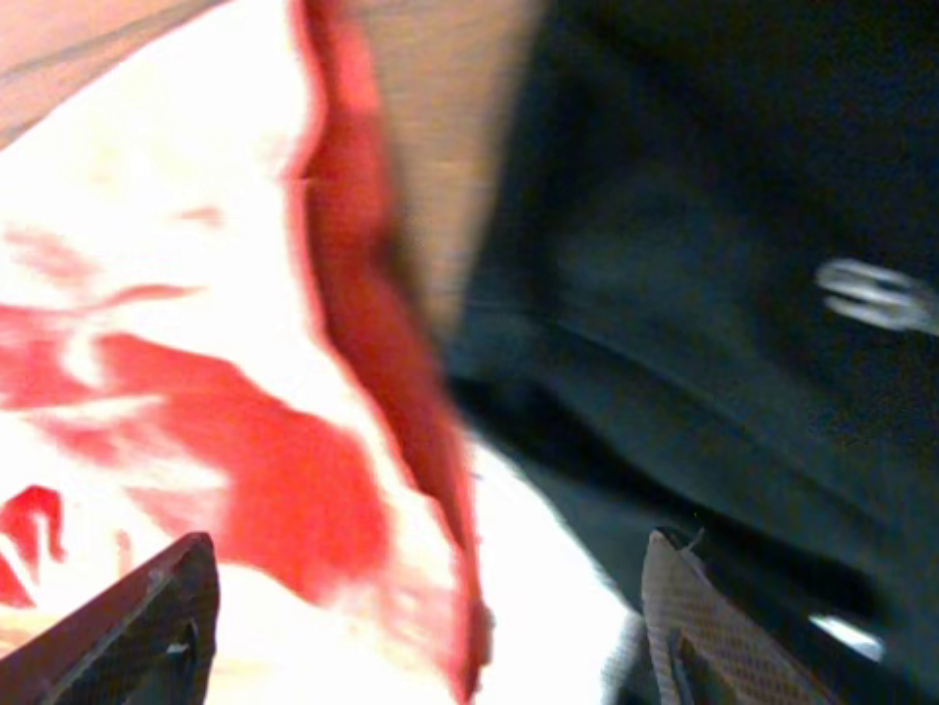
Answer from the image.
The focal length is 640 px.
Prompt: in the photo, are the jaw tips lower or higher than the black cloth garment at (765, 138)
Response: lower

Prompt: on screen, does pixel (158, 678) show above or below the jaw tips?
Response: below

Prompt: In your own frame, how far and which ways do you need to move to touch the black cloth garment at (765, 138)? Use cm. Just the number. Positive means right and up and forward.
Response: [6.6, 5.7, 5.8]

